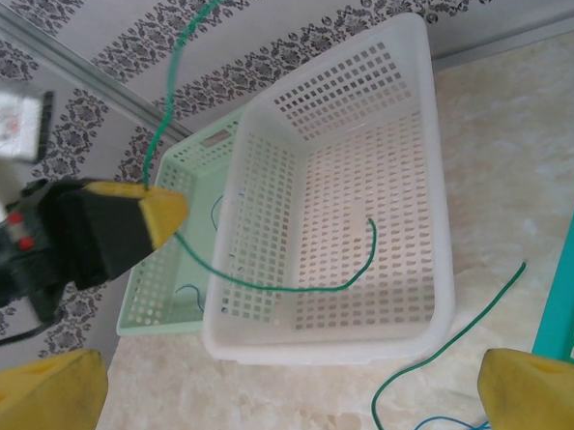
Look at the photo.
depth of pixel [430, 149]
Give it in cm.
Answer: 30.6 cm.
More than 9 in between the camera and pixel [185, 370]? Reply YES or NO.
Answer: YES.
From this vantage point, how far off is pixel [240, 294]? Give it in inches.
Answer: 17.1 in.
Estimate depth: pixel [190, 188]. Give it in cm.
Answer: 73.8 cm.
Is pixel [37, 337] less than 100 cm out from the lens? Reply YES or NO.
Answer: YES.
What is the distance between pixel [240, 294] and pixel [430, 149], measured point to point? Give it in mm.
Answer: 257 mm.
